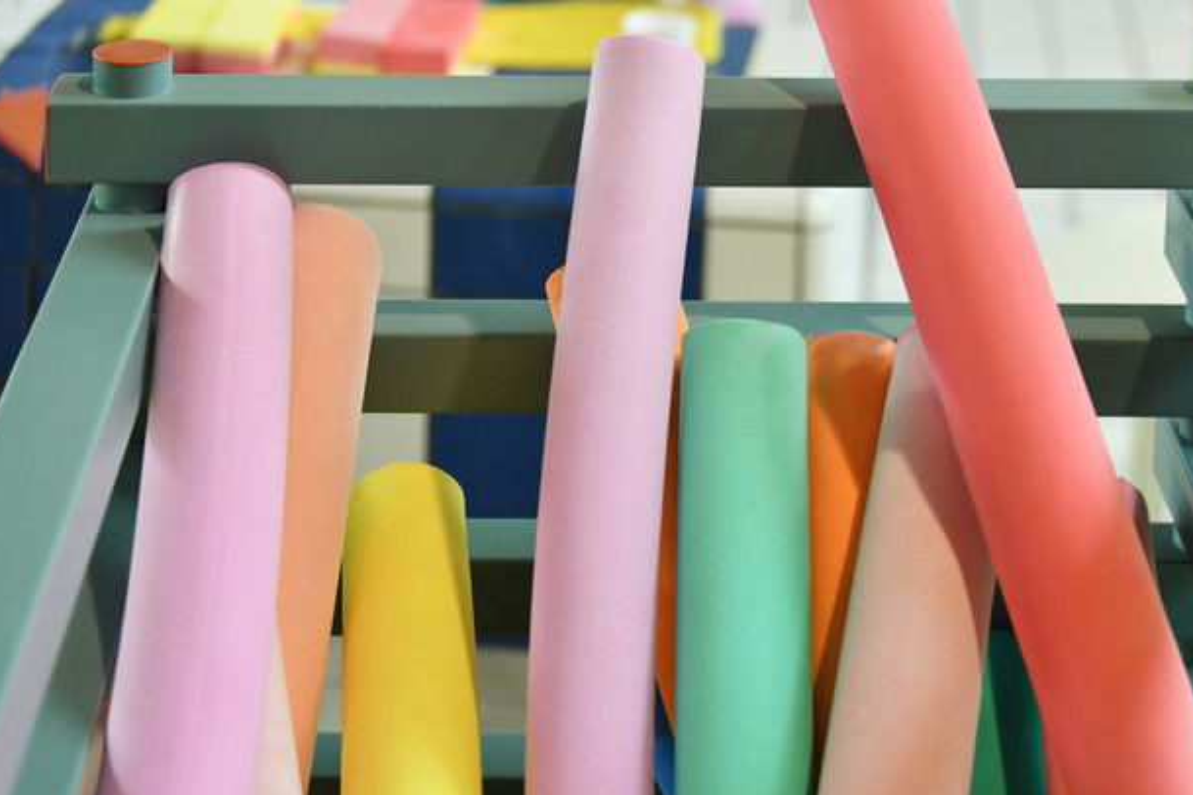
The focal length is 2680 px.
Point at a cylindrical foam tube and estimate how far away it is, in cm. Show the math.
Position in the image: (322, 445)
Edges: (304, 792), (334, 210)
Apparent size = sqrt((334 - 304)^2 + (792 - 210)^2) = 583 px
Real size: about 32.0 cm
Depth = focal length * real size / apparent size = 2680 * 32.0 / 583 = 147.1 cm
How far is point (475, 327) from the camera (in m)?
1.528
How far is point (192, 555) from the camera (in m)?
1.381
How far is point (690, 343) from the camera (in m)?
1.472
